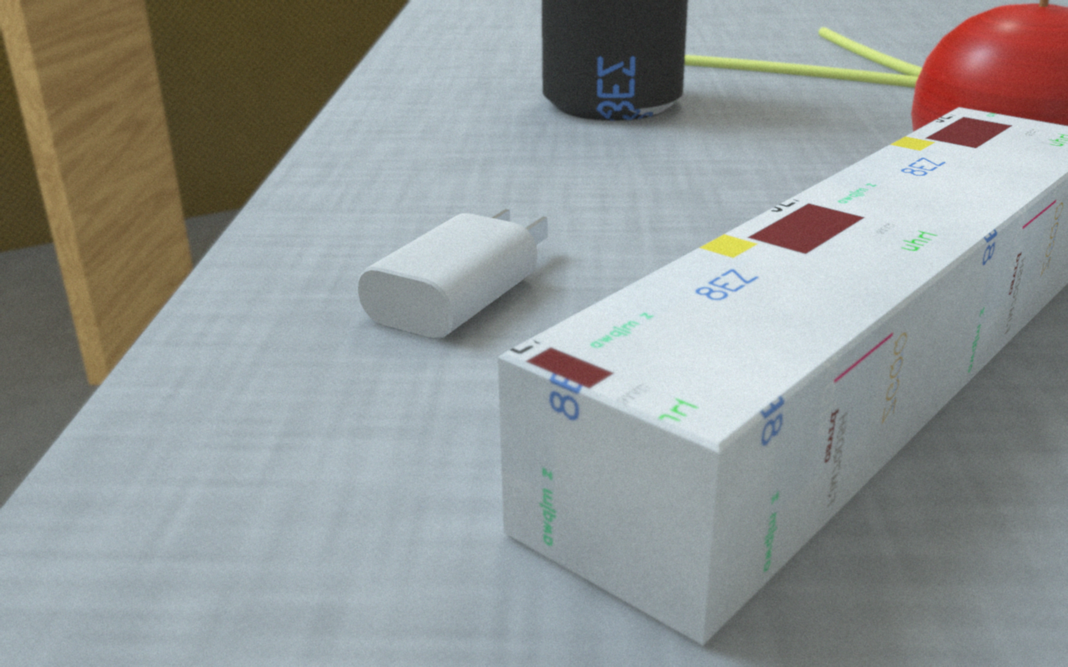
Given the box seen at 778,366 and the plug seen at 450,273, the farther one from the lens is the plug.
The camera sees the spot at 510,226 at a depth of 28.1 cm.
Depth-wise, the spot at 485,304 exceeds the spot at 701,338 by 9.0 cm.
The distance of the box seen at 778,366 from the plug seen at 450,273 is about 10.9 cm.
